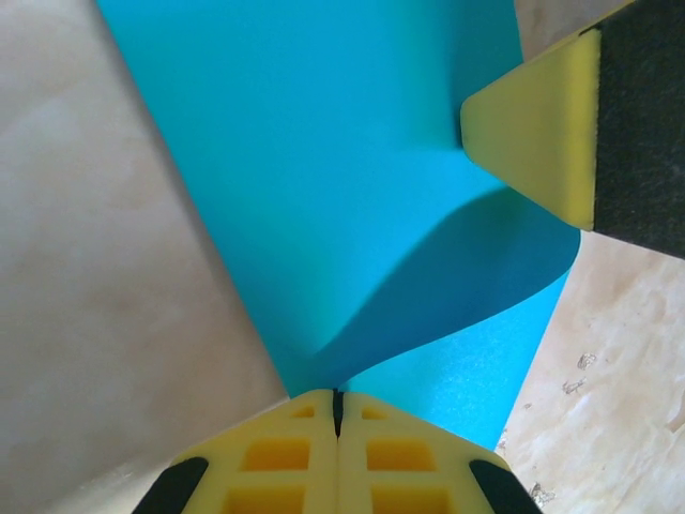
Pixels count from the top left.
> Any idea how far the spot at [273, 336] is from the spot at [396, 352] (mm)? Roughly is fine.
34
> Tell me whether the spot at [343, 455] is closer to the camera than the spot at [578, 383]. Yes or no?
Yes
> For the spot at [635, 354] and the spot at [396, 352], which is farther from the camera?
spot at [635, 354]
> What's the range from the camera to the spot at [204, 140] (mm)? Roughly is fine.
82
